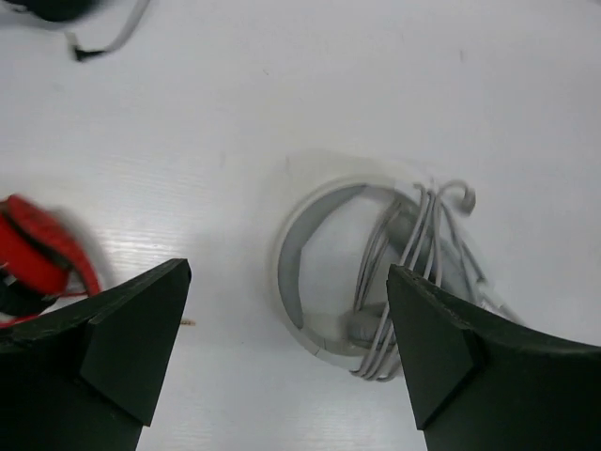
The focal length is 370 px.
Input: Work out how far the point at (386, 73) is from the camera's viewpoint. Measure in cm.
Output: Roughly 41.3 cm
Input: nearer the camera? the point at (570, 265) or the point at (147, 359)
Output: The point at (147, 359)
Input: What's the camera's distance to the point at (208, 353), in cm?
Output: Roughly 33.7 cm
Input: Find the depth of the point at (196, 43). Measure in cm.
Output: Roughly 35.7 cm
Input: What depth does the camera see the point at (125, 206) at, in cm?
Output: Roughly 32.7 cm
